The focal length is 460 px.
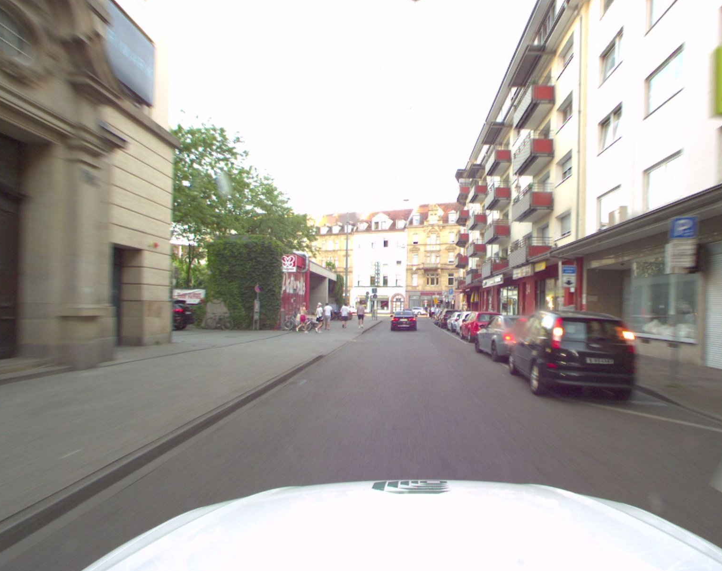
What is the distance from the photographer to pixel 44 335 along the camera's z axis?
9.35 metres

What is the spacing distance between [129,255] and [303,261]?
19609mm

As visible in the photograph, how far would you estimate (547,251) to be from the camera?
77.0 feet

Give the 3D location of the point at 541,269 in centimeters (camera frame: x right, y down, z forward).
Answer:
(913, -79, 2225)

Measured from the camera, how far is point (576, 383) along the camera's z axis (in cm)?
740

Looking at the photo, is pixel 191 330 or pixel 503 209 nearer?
pixel 191 330

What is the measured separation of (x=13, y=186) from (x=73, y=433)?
6.15 metres

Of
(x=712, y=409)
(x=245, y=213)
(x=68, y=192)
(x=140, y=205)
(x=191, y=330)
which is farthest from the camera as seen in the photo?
(x=245, y=213)

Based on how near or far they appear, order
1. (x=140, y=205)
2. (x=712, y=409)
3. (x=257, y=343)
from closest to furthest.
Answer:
(x=712, y=409), (x=140, y=205), (x=257, y=343)

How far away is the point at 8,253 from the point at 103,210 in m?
2.45

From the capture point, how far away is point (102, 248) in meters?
11.3

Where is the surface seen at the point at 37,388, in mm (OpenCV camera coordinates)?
(-5180, 1659, 7917)

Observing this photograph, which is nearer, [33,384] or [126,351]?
[33,384]

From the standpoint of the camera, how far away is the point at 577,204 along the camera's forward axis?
19981 millimetres

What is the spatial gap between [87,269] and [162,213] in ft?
23.3

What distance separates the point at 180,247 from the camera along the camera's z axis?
56.6m

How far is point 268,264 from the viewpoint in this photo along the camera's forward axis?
27412mm

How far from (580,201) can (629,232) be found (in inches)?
293

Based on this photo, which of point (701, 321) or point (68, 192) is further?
point (701, 321)

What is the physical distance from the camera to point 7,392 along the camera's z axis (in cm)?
749

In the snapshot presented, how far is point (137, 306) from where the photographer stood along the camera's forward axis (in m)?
15.5

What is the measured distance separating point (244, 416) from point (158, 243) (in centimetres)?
1147

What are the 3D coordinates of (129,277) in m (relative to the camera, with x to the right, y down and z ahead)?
(-7.27, -0.20, 15.52)
